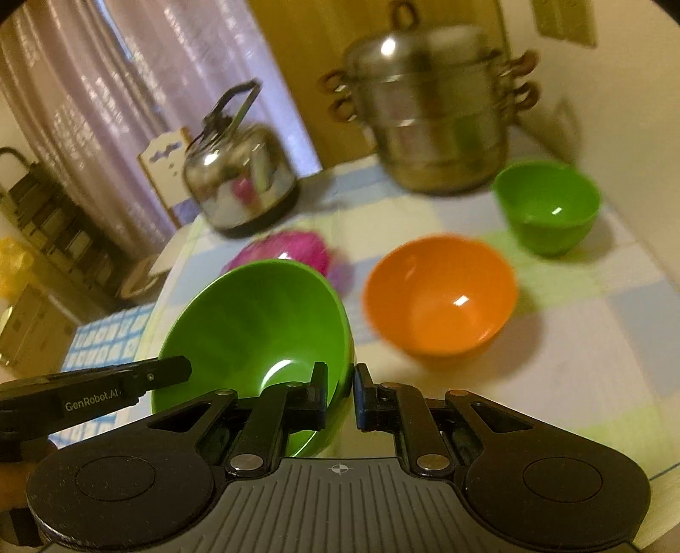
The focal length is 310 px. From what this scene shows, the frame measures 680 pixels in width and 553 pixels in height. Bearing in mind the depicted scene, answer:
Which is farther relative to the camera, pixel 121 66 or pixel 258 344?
pixel 121 66

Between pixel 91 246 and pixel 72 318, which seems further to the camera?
pixel 91 246

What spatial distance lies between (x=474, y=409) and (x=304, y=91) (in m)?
0.680

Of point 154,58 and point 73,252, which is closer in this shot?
point 154,58

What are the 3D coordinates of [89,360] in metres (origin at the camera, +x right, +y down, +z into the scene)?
(-1.066, 0.286, 1.024)

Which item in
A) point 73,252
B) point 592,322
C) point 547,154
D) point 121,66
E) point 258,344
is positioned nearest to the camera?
point 258,344

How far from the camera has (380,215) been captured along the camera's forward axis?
51.8 centimetres

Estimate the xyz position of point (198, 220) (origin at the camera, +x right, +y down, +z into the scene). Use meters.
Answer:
(-0.371, -0.193, 0.765)

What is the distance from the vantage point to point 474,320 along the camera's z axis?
1.045 feet

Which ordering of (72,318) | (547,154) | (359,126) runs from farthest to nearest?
(72,318) → (359,126) → (547,154)

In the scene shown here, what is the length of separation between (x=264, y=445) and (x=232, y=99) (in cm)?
74.5

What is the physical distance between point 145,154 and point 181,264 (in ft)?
3.955

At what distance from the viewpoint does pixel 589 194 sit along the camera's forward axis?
0.976ft

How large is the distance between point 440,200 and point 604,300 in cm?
30.6

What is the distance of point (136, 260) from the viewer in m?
1.995

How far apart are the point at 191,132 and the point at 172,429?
169.4cm

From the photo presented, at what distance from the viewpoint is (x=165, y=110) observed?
4.067ft

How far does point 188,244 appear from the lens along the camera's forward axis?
0.691 meters

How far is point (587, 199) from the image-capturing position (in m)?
0.300

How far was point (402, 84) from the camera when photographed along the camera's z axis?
36.3 centimetres

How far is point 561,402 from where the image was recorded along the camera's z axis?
0.768 ft

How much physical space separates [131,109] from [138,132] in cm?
14.6

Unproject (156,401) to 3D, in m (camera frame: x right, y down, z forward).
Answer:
(-0.110, 0.065, 0.161)
